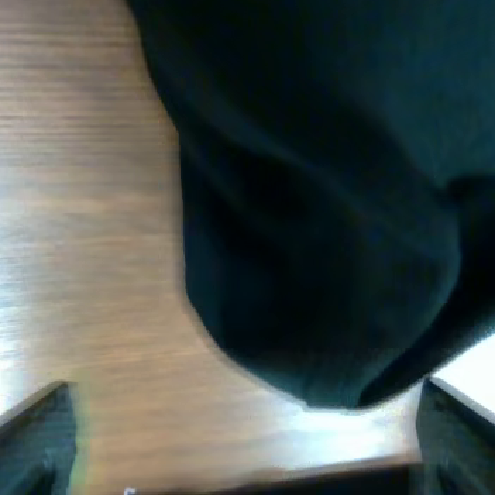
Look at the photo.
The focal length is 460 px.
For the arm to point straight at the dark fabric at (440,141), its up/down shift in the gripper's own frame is 4.5 cm up.
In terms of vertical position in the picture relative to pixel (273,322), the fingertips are further down.
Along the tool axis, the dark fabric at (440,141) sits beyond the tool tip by 4.2 cm.
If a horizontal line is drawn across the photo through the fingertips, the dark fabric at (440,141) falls above it.
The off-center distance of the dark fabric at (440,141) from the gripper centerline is 4.8 cm to the right.
